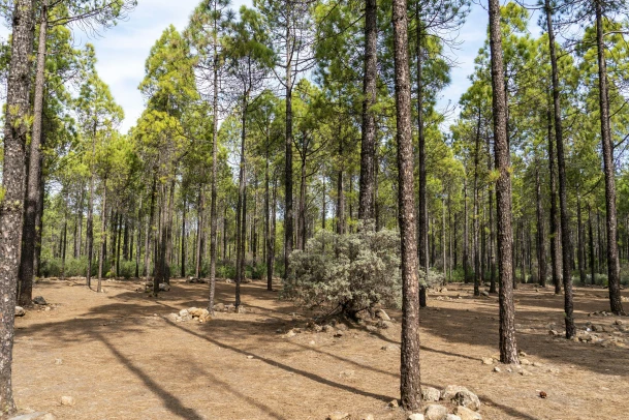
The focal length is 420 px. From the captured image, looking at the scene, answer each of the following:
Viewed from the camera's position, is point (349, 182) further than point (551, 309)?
Yes

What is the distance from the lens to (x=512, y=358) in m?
7.85

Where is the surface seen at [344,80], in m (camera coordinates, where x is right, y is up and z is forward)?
(1.06, 4.73, 15.35)

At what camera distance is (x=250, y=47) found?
1487cm

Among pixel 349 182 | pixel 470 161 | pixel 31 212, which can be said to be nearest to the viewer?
pixel 31 212

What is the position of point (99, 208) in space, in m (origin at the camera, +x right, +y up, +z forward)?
(-18.65, 0.14, 35.41)

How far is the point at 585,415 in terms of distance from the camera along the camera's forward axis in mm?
5603

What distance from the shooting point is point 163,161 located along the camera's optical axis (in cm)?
1991

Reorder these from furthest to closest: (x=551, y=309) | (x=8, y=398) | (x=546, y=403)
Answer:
(x=551, y=309) → (x=546, y=403) → (x=8, y=398)

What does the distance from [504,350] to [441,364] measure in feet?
3.64

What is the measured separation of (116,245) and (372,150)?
30.9 metres

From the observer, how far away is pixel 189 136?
20630 millimetres

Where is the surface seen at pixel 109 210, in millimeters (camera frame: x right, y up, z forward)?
(-15753, -35, 31478)

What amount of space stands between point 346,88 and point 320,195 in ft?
70.3

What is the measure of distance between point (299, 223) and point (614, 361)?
60.4 feet

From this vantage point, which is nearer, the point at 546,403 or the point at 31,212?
the point at 546,403

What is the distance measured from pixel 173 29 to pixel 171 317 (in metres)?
15.0

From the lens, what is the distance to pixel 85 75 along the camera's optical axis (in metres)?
15.4

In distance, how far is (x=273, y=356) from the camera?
349 inches

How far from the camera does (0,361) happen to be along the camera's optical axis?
4930mm

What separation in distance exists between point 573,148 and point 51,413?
27.7 meters

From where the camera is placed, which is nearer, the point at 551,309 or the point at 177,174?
the point at 551,309

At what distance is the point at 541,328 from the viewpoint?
12158 mm
